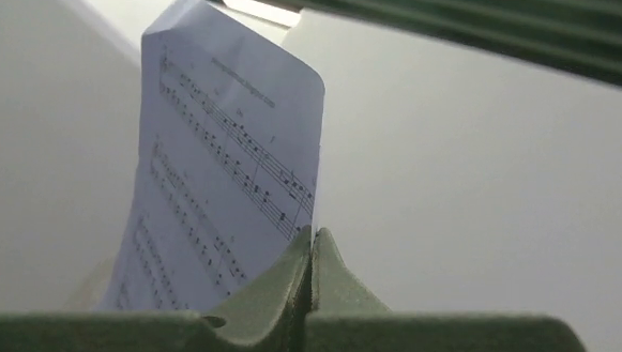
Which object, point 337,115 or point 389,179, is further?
point 337,115

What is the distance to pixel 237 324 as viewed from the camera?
75 mm

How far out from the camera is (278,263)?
0.11 m

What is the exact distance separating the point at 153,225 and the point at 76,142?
65.2 centimetres

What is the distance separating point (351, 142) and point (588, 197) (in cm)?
37.1

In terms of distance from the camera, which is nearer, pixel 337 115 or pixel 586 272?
pixel 586 272

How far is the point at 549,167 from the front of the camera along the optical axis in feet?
2.10

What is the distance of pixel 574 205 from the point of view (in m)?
0.60

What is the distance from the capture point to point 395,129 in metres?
0.78

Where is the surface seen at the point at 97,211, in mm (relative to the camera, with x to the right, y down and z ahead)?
(-365, 61, 810)

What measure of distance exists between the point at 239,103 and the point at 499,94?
0.66 metres

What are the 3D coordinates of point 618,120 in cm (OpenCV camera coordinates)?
(43.6, -7.9, 63.6)

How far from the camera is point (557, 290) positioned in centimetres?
56.2

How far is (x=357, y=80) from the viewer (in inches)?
34.19

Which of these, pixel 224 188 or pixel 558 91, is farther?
pixel 558 91

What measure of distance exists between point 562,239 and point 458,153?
0.20 meters

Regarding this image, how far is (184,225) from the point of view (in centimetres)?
18.9

